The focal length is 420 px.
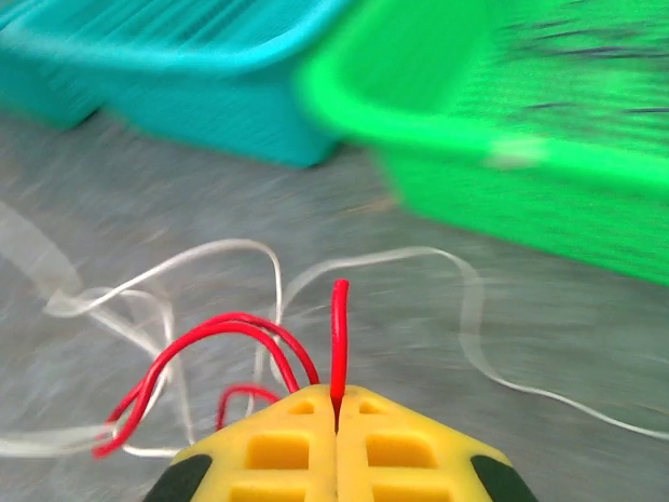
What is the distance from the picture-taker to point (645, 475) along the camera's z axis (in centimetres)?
15.8

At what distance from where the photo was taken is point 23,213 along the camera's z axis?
345 millimetres

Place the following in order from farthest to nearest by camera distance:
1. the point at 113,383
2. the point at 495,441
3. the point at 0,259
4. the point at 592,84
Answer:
the point at 0,259 → the point at 592,84 → the point at 113,383 → the point at 495,441

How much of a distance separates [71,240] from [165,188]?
3.04 inches

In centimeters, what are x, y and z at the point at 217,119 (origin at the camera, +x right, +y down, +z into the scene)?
(-7.4, -8.3, 26.7)

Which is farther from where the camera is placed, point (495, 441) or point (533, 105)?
point (533, 105)

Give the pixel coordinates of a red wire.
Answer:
(339, 335)

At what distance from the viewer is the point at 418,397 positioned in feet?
0.634

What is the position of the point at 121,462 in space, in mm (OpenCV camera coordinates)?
(-104, 103, 205)

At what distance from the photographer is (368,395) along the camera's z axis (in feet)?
0.279

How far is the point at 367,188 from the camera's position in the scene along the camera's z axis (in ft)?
0.910

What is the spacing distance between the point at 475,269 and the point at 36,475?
9.72 inches

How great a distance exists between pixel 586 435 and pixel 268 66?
0.208 m

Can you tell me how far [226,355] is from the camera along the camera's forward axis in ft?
0.747

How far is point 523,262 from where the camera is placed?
221 mm

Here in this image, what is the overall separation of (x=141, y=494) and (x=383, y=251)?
171 mm

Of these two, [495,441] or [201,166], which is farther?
[201,166]

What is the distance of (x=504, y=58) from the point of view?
1.043ft
